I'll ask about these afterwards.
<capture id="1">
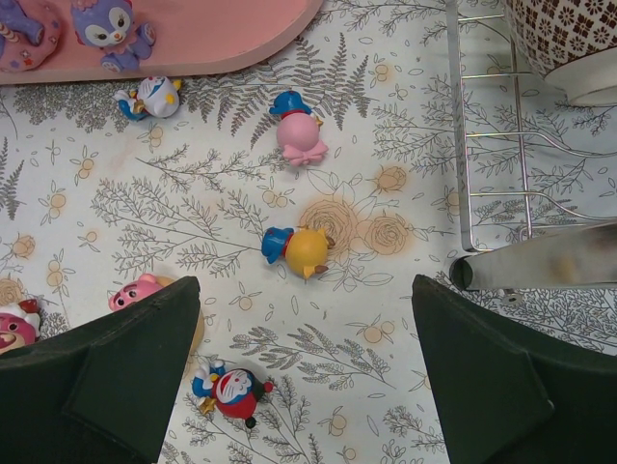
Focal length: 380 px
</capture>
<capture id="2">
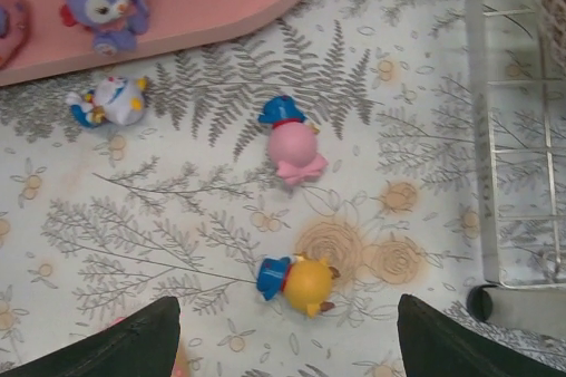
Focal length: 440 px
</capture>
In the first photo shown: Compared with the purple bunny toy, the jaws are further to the right in the image.
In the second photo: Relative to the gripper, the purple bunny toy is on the left.
